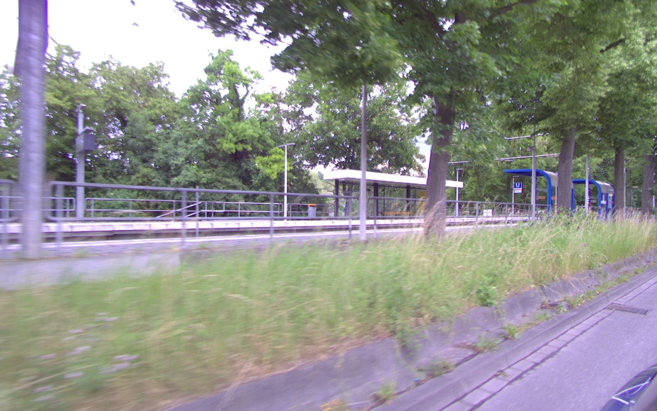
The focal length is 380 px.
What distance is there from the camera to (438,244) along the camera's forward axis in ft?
21.1

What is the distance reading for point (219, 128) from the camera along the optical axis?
25165mm

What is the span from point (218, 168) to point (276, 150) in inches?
158

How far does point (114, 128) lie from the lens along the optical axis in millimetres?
27737

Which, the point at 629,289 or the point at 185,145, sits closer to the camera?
the point at 629,289

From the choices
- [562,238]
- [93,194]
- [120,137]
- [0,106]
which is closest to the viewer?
[562,238]

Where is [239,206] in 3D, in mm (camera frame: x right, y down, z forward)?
(-4832, 37, 20487)

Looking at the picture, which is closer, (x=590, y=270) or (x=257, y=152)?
(x=590, y=270)

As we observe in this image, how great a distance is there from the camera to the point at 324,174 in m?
22.3

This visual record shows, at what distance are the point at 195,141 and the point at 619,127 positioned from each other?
21.9 meters

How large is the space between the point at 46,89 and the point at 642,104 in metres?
17.2

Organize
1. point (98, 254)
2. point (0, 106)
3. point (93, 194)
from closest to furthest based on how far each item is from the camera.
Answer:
point (98, 254), point (93, 194), point (0, 106)

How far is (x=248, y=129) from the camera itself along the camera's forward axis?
895 inches

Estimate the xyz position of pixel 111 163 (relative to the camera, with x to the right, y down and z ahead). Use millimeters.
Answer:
(-13462, -2529, 23216)

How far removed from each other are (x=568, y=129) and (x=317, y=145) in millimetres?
16039

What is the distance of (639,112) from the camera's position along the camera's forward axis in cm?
1234

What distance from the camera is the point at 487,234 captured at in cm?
794

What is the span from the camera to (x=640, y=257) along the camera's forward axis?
1053 centimetres

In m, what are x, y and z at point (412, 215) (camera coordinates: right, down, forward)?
(2.09, 0.23, 9.52)

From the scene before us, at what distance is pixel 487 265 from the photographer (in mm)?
5374

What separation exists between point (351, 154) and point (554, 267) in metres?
22.2

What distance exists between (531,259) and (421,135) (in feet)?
8.84

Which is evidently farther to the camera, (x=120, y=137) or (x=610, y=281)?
(x=120, y=137)
